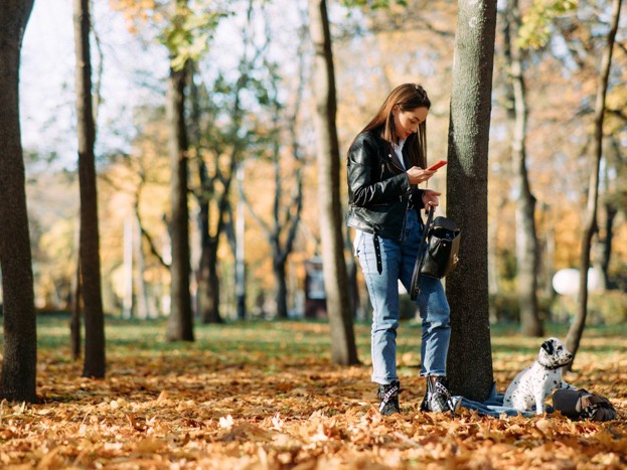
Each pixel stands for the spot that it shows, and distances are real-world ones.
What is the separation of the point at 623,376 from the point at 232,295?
56.9m

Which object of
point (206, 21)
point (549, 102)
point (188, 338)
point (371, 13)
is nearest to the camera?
point (206, 21)

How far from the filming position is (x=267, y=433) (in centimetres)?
415

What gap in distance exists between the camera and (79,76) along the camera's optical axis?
297 inches

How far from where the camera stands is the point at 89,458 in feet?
12.2

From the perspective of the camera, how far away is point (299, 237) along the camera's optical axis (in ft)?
155

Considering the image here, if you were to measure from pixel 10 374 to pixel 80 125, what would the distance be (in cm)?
288

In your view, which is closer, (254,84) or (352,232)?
(254,84)

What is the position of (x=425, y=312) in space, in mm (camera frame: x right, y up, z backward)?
(746, -517, -4705)

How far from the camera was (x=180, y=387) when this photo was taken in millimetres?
7116

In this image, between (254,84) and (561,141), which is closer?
(254,84)

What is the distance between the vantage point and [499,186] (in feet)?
112

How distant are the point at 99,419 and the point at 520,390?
3.02 m

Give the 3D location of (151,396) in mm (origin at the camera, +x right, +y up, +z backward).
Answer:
(-1481, -1472, -6465)

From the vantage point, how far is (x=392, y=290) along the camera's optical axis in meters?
4.67

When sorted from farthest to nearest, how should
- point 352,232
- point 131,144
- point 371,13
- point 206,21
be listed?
1. point 352,232
2. point 131,144
3. point 371,13
4. point 206,21

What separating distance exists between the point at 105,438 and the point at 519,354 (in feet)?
26.1

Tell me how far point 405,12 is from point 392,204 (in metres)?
13.0

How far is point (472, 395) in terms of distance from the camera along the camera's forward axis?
5.15 meters

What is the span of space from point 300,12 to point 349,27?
551cm

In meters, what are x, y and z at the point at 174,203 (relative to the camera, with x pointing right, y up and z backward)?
(-2.64, 0.59, -13.44)

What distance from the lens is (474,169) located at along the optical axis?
5085 mm

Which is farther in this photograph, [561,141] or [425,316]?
[561,141]
